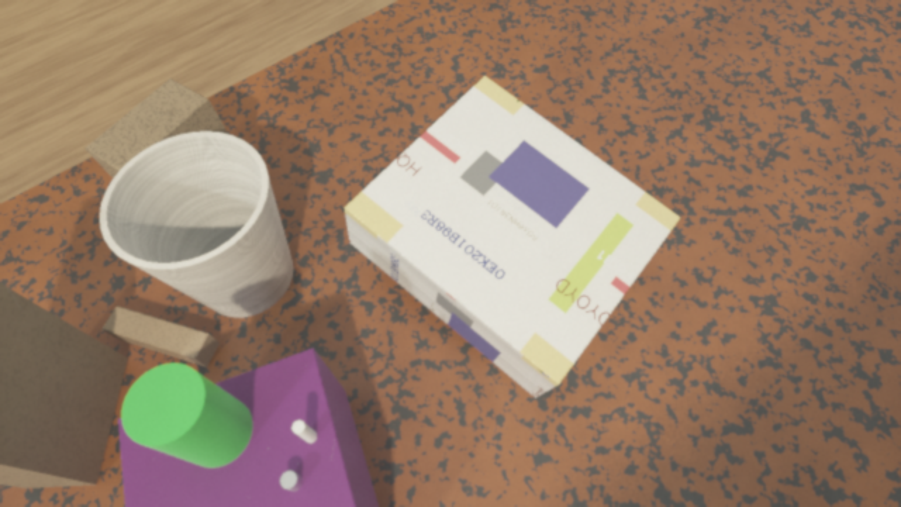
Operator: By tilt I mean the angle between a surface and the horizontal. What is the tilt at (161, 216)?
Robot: 82 degrees
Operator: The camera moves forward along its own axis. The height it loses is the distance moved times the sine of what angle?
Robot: 61 degrees
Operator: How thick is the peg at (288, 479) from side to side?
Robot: 6 millimetres
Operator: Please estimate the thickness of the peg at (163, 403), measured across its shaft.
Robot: 28 millimetres
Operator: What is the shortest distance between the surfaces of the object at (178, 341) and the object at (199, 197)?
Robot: 14 millimetres
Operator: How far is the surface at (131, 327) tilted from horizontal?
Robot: 0 degrees
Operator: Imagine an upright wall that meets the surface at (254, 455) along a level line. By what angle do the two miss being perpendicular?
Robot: 0 degrees
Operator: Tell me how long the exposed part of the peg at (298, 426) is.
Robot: 19 millimetres
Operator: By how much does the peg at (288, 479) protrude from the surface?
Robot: 8 millimetres
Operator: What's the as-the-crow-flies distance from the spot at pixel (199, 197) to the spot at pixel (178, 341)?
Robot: 82 millimetres
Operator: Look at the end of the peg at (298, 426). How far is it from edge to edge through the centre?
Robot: 5 millimetres
